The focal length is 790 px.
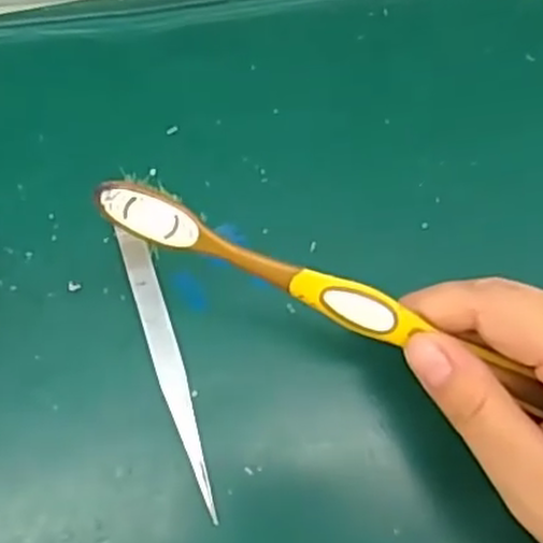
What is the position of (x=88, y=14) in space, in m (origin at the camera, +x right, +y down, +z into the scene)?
(-0.079, -0.111, 0.329)

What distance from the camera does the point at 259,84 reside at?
0.32 m

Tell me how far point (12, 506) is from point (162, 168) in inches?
5.36

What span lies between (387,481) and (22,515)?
0.417 feet

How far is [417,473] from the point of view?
0.940 feet

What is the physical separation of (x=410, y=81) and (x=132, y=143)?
0.12 meters

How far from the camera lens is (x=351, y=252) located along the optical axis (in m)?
0.31

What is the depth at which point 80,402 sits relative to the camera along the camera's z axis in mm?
284

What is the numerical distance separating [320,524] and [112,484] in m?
0.07

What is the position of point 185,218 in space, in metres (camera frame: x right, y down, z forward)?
(-0.025, -0.015, 0.223)

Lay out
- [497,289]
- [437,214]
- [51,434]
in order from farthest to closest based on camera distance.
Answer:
[437,214], [51,434], [497,289]

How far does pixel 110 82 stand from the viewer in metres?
0.32

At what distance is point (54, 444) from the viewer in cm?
28.0

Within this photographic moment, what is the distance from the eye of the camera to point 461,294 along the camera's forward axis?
9.77 inches

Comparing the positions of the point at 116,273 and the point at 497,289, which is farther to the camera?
the point at 116,273

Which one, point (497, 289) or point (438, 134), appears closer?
point (497, 289)

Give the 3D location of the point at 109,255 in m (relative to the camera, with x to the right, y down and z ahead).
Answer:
(-0.062, -0.007, 0.299)

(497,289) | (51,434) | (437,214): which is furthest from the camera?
(437,214)

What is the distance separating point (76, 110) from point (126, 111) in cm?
2.0

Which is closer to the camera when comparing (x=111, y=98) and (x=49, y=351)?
(x=49, y=351)

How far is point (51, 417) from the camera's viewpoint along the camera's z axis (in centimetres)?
28.1

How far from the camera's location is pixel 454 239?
1.013 feet

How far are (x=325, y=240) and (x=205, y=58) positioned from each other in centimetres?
9.3
